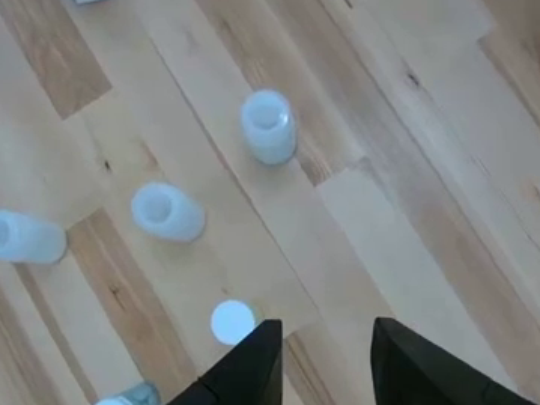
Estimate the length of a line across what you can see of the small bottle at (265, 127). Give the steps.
Physical size ≈ 3.2 cm
Endpoints: (242, 127), (295, 127)
Size in pixels = 295 - 242 = 53 px
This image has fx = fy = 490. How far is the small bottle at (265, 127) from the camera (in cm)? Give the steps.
Distance from the camera = focal length · physical size / size in pixels = 490 · 3.2 / 53 = 29.6 cm
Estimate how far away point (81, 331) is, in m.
0.360
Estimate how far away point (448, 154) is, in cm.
34.9
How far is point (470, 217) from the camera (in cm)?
34.5
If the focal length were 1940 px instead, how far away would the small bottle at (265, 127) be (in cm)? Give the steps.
Distance from the camera = focal length · physical size / size in pixels = 1940 · 3.2 / 53 = 117.1 cm
